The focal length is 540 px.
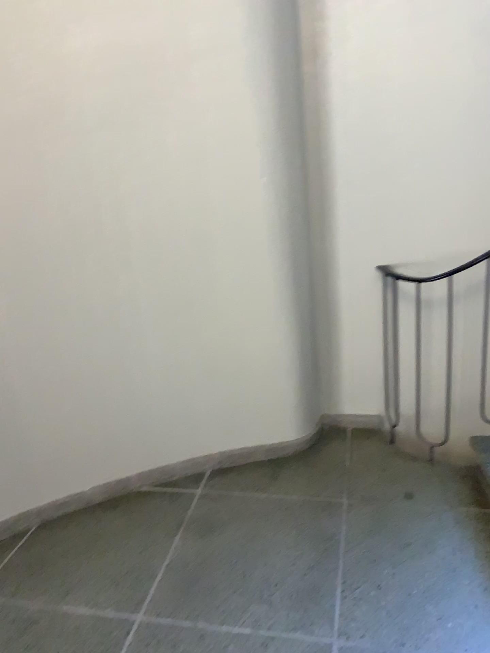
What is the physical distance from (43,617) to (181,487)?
2.76ft

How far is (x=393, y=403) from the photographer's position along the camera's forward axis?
116 inches

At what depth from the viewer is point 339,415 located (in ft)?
9.90

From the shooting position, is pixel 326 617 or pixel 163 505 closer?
pixel 326 617

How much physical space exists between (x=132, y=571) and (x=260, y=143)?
6.04 feet

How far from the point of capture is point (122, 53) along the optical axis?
2150 mm

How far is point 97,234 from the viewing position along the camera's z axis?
7.56ft

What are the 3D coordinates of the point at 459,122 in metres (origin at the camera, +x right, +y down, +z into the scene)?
(0.98, -0.89, 2.47)

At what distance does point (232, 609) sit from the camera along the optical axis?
1898mm

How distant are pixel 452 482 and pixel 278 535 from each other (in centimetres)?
87

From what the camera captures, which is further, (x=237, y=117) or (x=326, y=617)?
(x=237, y=117)

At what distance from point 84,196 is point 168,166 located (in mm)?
374

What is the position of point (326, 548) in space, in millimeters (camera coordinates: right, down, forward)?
(326, 902, 2141)

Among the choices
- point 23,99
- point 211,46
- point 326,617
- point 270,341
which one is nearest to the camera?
point 326,617

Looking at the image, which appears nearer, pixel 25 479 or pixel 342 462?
pixel 25 479

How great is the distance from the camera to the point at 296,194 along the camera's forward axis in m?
2.53

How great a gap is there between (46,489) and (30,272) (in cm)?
100

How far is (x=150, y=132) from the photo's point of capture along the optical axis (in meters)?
2.26

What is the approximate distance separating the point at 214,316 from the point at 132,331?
38cm

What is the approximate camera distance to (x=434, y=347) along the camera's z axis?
2809 mm

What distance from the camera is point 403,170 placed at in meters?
2.57

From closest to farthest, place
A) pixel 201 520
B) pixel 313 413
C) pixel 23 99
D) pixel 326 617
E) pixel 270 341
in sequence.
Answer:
pixel 326 617, pixel 23 99, pixel 201 520, pixel 270 341, pixel 313 413

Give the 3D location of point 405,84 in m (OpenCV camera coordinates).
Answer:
(0.73, -1.06, 2.45)
